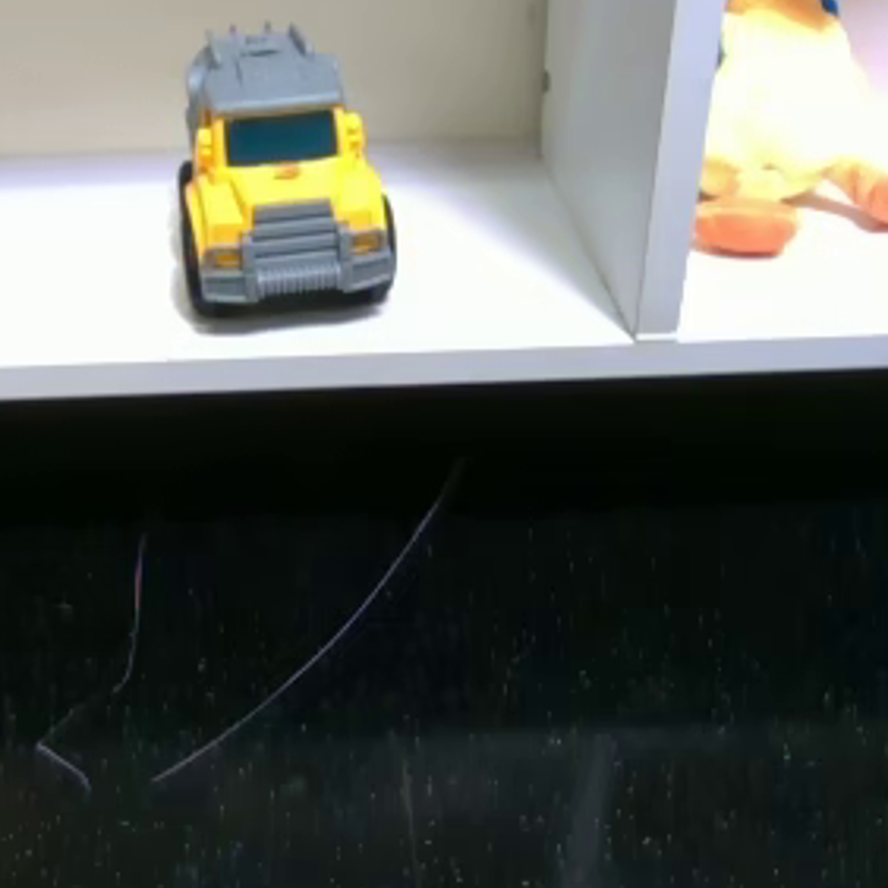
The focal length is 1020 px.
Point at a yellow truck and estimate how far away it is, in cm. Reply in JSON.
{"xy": [288, 222], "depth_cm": 30.9}
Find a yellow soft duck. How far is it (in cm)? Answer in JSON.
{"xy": [791, 92], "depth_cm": 37.6}
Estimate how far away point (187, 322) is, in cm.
32.4
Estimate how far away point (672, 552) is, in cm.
37.6
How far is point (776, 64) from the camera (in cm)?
37.4
